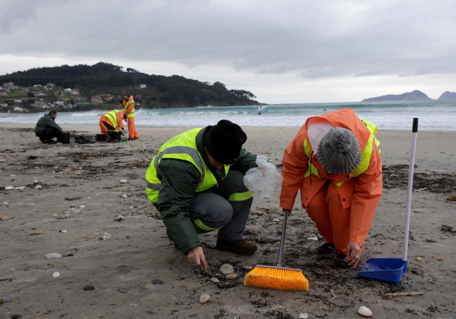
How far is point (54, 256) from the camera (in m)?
2.81
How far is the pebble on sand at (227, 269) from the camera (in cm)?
267.2
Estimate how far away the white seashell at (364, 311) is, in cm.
210.9
